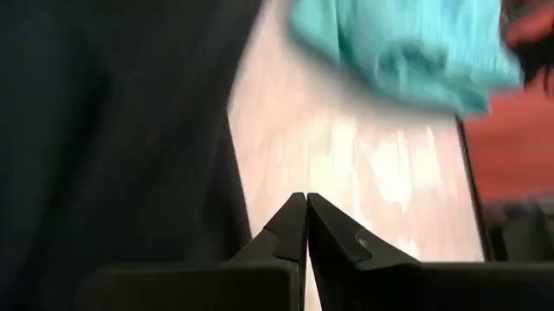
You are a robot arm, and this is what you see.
**Tell me the distance from the viewpoint to the spot at pixel (47, 280).**
102 millimeters

**Work out how far the spot at pixel (344, 34) is from the camera's viewpoint.**
220 millimeters

**Camera-to-spot at pixel (294, 250) range?**
63 millimeters

**Work out how far the spot at pixel (287, 185) is from the camera's viewpoint.**
191 millimeters

